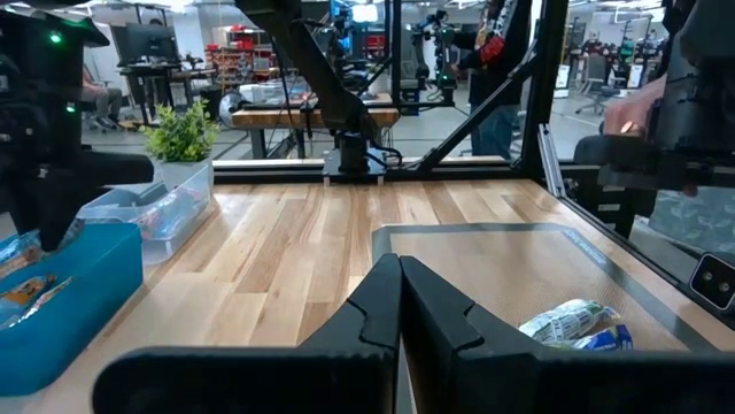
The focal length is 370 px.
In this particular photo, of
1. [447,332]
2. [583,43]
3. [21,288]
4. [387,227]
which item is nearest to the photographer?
[447,332]

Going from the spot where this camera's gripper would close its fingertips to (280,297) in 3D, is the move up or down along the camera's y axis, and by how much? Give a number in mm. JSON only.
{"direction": "down", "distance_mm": 78}

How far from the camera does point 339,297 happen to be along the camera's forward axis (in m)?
0.415

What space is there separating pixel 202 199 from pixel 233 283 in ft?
0.715

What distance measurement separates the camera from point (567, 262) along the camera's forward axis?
473mm

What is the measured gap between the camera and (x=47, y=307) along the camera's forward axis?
292 mm

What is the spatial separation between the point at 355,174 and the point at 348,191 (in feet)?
0.150

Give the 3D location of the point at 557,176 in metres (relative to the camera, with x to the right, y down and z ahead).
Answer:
(0.345, -0.063, 0.683)

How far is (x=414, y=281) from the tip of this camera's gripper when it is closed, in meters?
0.024

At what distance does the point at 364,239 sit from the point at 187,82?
4142 millimetres

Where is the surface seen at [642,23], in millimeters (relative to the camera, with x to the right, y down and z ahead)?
(2715, -1866, 3669)

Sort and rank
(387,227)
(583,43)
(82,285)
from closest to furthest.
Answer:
(82,285) < (387,227) < (583,43)

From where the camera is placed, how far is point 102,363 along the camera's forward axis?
32.5 cm

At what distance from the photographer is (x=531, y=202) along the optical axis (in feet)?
2.144

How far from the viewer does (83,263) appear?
0.439 m

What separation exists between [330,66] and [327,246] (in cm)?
31.3

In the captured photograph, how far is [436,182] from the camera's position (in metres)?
0.761

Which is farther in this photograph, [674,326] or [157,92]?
[157,92]

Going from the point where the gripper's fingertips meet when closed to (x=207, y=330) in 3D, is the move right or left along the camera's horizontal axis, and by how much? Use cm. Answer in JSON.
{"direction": "left", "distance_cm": 17.1}

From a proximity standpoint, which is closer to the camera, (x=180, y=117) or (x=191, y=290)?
(x=191, y=290)

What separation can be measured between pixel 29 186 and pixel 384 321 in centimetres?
41.2

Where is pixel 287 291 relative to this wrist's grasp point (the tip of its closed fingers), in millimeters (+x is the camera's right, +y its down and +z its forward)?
(-105, 73, 315)

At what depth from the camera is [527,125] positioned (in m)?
0.721

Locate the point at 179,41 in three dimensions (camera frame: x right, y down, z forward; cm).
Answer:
(-211.0, -186.6, 407.9)

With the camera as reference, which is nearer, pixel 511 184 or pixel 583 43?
pixel 511 184

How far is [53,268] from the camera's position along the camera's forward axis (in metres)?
0.430
